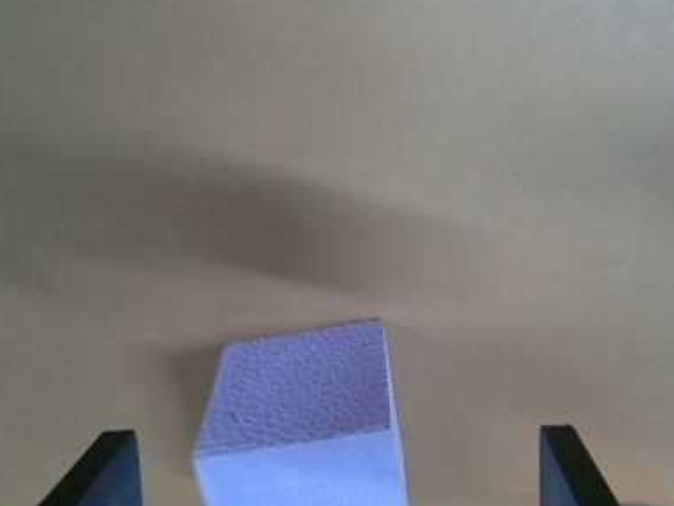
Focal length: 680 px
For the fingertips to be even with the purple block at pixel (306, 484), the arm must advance 0.019 metres.
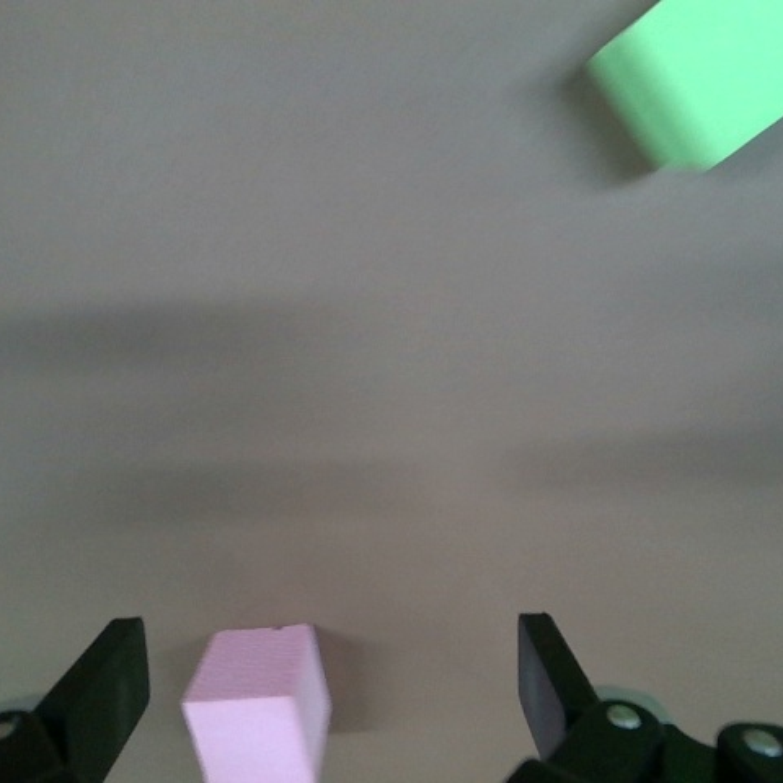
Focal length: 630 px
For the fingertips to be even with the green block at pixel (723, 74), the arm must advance 0.078 metres.
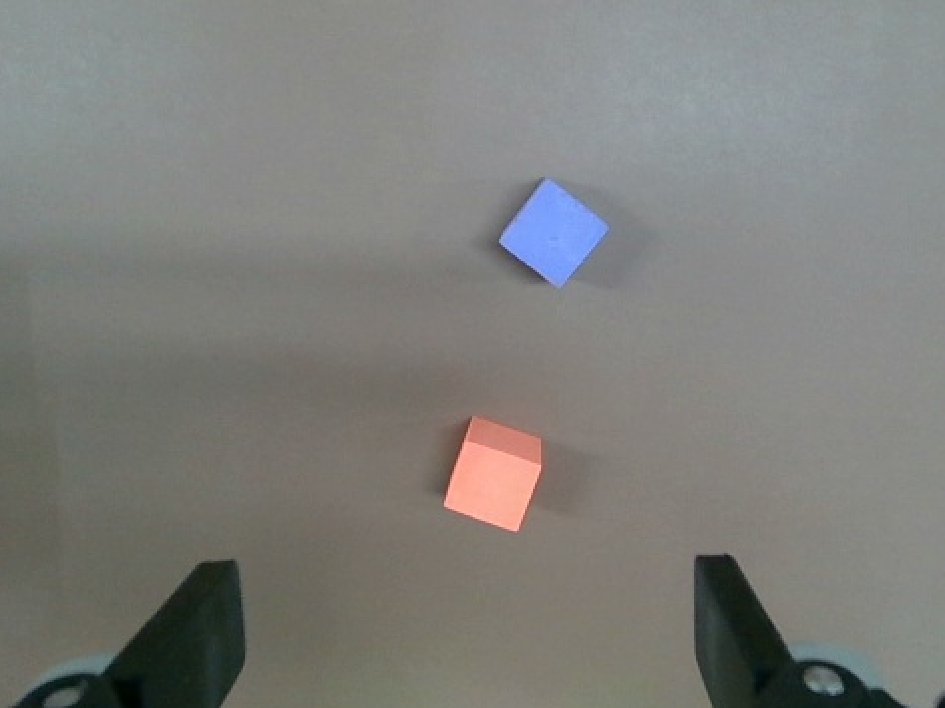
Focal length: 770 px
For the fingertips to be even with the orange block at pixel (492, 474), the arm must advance 0.425 metres.
